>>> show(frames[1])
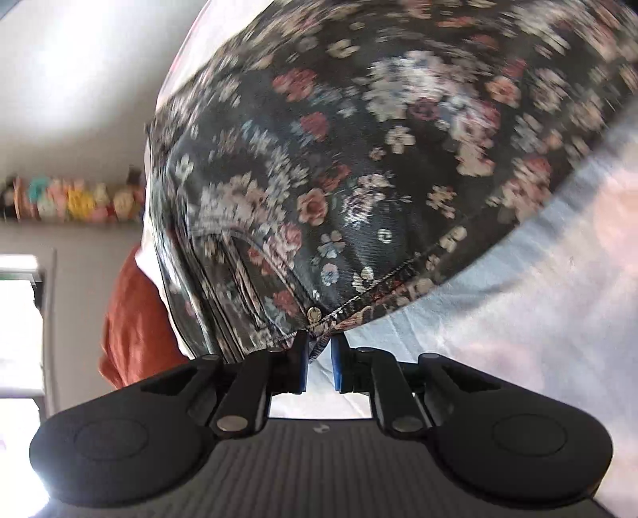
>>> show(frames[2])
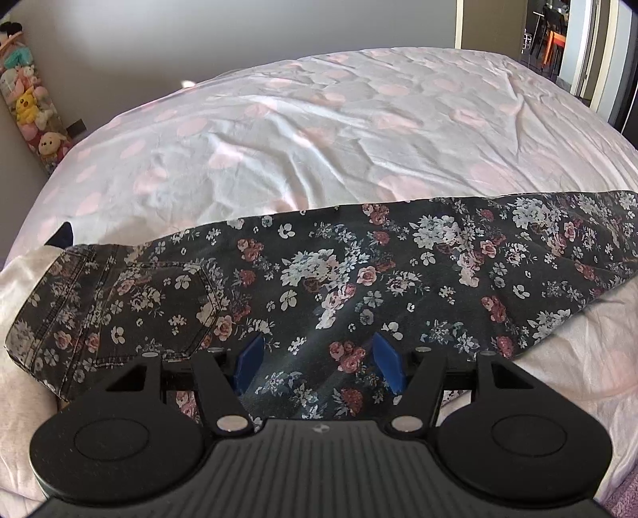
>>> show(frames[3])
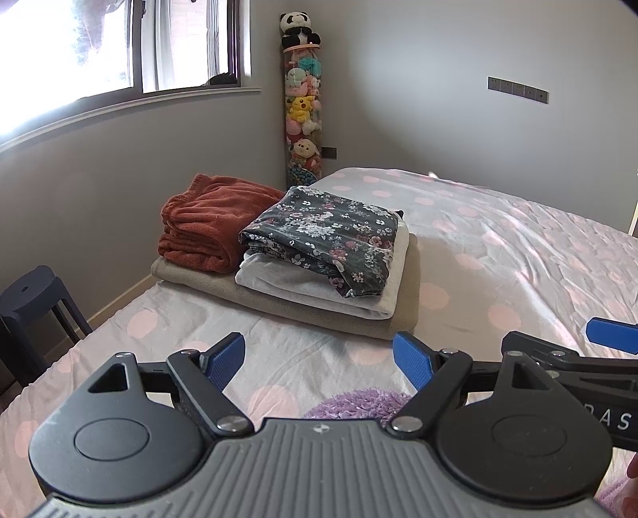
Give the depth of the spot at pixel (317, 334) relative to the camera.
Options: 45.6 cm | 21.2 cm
45.6 cm

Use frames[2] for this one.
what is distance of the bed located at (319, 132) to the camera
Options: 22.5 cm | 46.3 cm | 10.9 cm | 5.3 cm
46.3 cm

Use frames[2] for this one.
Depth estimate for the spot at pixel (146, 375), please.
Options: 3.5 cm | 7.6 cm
7.6 cm

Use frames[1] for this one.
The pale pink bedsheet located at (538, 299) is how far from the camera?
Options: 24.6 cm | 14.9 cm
14.9 cm

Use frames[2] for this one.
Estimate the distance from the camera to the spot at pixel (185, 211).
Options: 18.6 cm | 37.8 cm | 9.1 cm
37.8 cm

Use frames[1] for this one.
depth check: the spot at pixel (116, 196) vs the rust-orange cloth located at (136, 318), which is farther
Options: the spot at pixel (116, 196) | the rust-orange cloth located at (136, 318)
the spot at pixel (116, 196)

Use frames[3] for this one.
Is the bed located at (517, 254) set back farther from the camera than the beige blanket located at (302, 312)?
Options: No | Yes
Yes

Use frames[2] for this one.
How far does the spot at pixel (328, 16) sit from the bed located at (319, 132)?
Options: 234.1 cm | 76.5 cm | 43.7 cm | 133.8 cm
133.8 cm

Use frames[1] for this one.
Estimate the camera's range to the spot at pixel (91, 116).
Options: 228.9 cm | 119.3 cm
119.3 cm

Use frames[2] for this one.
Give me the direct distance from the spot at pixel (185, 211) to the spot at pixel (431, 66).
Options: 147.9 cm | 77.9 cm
77.9 cm

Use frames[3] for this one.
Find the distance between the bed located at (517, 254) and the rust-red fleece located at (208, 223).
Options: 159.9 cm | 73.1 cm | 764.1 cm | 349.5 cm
73.1 cm

